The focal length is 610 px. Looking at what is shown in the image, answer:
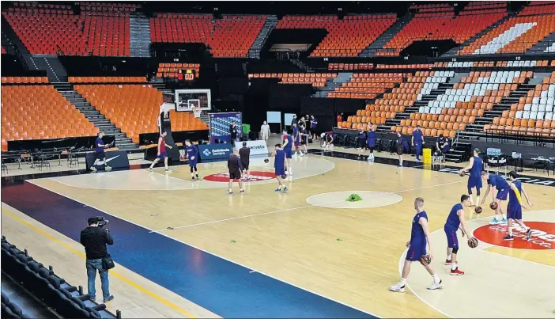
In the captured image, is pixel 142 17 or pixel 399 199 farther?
pixel 142 17

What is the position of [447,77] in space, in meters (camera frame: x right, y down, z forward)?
(9.72, -4.69, 34.56)

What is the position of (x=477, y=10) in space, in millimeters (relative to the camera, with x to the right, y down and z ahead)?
(14632, -10851, 44250)

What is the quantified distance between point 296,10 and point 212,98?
584 inches

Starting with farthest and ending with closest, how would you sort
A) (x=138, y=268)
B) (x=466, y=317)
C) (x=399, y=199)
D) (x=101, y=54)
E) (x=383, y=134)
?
(x=101, y=54), (x=383, y=134), (x=399, y=199), (x=138, y=268), (x=466, y=317)

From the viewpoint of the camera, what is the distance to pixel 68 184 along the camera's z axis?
22.1 m

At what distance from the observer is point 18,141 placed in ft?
92.2

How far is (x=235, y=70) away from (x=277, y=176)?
22168 mm

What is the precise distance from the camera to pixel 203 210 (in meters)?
17.3

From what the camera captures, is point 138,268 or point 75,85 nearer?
point 138,268

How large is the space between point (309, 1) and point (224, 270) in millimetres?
40755

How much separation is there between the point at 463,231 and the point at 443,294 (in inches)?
57.6

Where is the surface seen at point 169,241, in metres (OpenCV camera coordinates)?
(-2.50, 1.89, 14.05)

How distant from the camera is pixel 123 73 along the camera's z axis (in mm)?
38469

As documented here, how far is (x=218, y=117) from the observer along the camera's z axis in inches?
1259

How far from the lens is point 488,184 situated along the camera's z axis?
15398 millimetres

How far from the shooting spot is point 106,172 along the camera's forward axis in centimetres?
2523

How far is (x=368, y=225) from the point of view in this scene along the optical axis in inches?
601

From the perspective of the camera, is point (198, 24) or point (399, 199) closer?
point (399, 199)

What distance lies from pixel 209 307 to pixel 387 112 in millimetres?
25466

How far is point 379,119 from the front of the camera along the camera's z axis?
33.4 m

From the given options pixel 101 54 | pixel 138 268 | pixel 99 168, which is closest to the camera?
pixel 138 268

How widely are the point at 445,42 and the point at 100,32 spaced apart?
2376cm
